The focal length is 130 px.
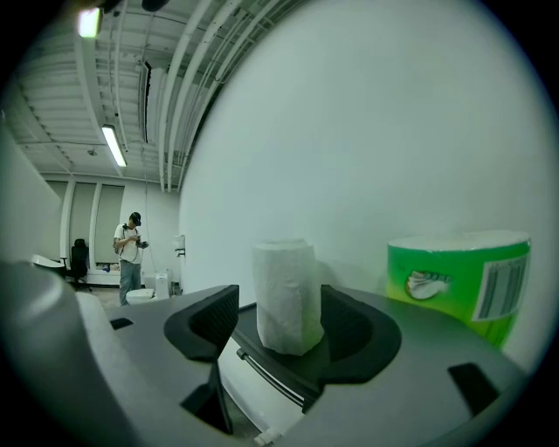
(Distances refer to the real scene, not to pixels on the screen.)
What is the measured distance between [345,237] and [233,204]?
301mm

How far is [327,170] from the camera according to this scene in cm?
15.7

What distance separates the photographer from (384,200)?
0.110 meters

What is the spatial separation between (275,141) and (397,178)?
0.216 m

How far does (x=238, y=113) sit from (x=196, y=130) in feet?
4.630

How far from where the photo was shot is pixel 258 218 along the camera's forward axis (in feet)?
0.862

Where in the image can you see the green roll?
[461, 275]

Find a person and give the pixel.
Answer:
[131, 249]

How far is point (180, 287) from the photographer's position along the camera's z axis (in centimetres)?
206.1

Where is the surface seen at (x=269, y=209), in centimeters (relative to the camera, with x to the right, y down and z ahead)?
(-1.7, -2.3, 23.7)

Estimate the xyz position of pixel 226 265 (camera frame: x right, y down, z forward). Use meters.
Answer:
(-0.160, 0.136, 0.377)

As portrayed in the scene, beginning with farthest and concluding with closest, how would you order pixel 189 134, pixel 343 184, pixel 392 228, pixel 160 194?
pixel 160 194
pixel 189 134
pixel 343 184
pixel 392 228

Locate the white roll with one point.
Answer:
(285, 296)

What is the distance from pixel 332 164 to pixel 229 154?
0.392m

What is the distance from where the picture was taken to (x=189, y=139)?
1.528m

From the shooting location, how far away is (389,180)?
10.6 cm

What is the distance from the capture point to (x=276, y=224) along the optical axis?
222 millimetres

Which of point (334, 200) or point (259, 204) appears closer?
point (334, 200)

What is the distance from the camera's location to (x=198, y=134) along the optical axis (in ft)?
4.677
